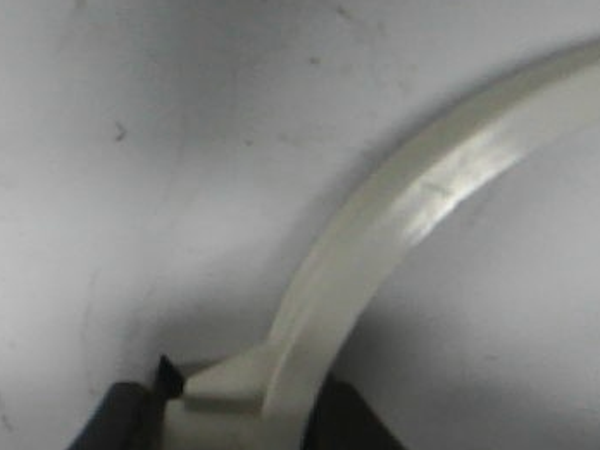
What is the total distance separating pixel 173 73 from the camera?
0.12 m

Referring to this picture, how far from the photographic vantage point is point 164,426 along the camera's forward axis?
11.3 centimetres

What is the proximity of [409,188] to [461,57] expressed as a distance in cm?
2.2

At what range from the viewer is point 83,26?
0.11m

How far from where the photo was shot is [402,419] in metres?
0.13

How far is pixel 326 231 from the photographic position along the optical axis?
0.12 metres

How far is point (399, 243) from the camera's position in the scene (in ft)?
0.35

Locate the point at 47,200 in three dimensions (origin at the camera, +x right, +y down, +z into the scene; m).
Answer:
(-0.036, -0.003, 0.117)

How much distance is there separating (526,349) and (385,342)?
0.066 ft

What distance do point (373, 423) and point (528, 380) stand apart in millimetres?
31

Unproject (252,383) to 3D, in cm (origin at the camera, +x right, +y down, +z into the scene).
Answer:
(-0.6, 2.2, 11.5)

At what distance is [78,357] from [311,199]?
0.04 m

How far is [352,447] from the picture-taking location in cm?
9.9

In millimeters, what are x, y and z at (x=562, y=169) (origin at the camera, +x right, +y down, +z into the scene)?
(36, -8, 120)

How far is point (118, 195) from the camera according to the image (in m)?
0.12

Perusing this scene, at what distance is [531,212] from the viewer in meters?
0.12

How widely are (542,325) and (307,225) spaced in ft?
0.12
